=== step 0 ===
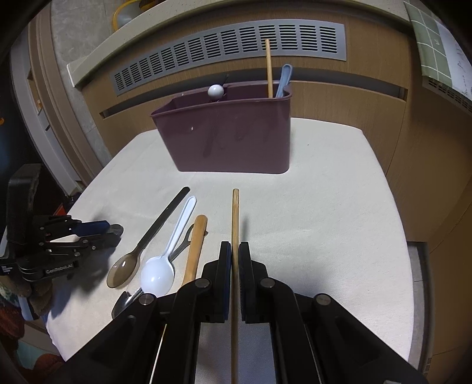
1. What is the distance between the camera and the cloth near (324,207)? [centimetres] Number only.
18.8
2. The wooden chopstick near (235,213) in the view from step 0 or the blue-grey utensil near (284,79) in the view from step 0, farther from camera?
blue-grey utensil
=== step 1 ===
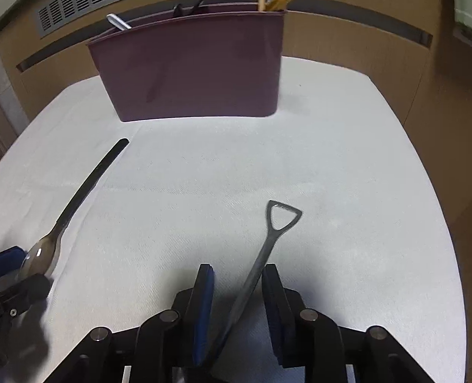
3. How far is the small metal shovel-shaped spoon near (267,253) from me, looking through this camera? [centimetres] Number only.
13.3
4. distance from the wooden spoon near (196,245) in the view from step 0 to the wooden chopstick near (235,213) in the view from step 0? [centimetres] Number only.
5.9
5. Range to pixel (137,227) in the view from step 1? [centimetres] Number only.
14.9
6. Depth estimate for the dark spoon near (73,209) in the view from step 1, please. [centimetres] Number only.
16.3
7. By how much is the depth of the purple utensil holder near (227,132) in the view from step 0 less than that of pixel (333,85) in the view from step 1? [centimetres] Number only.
6.0
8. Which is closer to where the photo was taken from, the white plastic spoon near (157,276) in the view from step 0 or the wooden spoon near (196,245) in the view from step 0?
white plastic spoon
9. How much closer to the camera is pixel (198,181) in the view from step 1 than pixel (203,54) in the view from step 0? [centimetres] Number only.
11.2
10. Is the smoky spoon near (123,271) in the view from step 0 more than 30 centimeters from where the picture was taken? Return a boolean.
False
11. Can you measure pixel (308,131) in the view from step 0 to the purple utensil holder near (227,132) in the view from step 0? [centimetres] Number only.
18.0
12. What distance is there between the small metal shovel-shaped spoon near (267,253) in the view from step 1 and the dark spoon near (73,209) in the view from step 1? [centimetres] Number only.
16.1
